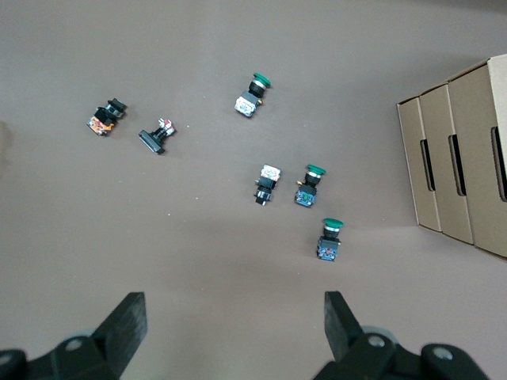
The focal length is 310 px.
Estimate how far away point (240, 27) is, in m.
0.59
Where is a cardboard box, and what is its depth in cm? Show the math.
Position in the image: (409, 110)
Endpoints: (408, 99), (430, 228)
Apparent size = √((430 - 408)² + (228 - 99)²) = 131 px
True size ≈ 23.3 cm
Depth = focal length × true size / apparent size = 310 × 23.3 / 131 = 55.1 cm
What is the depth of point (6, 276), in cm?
66.0
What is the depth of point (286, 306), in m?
0.62
